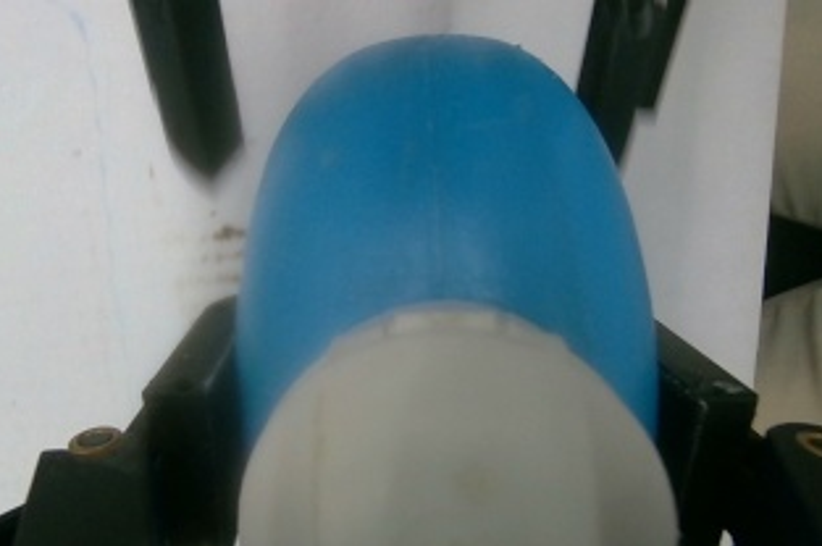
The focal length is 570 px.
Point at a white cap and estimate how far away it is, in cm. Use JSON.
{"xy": [458, 505], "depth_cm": 5.5}
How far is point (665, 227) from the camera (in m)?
0.244
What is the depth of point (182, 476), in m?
0.076
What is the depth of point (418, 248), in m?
0.069
